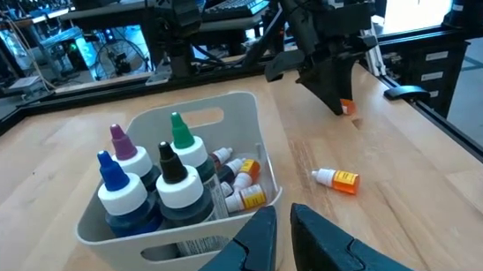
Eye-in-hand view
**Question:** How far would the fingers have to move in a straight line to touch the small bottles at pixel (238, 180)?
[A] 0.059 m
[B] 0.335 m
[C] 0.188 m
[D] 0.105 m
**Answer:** [C] 0.188 m

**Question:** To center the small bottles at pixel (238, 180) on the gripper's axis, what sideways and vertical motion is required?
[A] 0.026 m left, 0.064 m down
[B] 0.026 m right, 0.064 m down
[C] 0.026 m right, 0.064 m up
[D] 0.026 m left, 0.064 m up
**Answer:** [A] 0.026 m left, 0.064 m down

